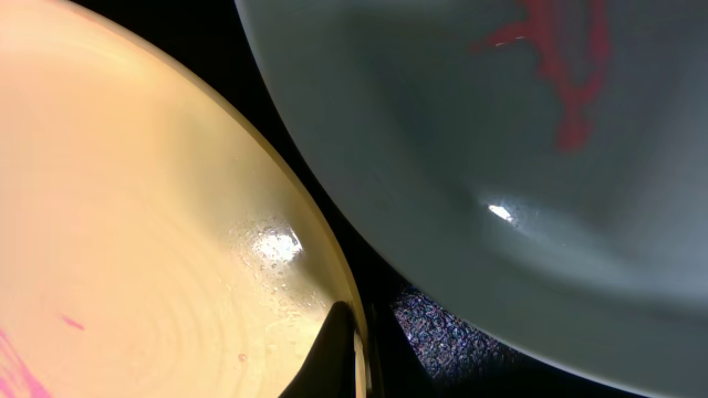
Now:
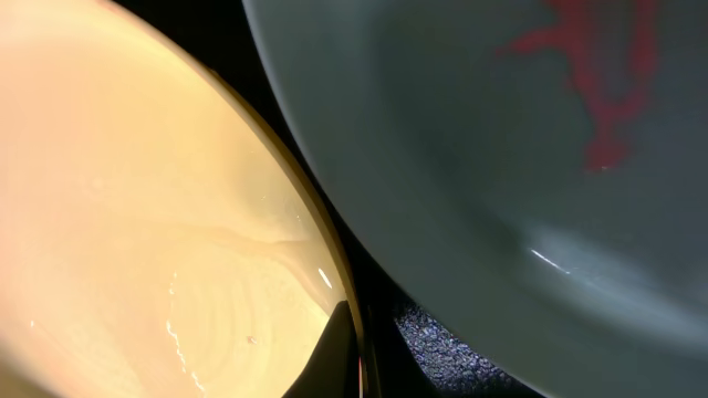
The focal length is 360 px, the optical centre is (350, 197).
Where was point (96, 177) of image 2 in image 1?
out of view
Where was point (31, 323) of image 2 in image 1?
out of view
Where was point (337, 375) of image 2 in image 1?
on the gripper
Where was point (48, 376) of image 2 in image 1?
out of view
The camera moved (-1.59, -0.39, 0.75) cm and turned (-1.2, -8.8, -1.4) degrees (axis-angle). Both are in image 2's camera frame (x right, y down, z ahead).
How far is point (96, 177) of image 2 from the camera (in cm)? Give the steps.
In image 1: out of view, so can't triangulate
Depth ≈ 10.3 cm
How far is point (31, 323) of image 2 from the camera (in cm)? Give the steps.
In image 1: out of view, so can't triangulate
Depth ≈ 12.5 cm
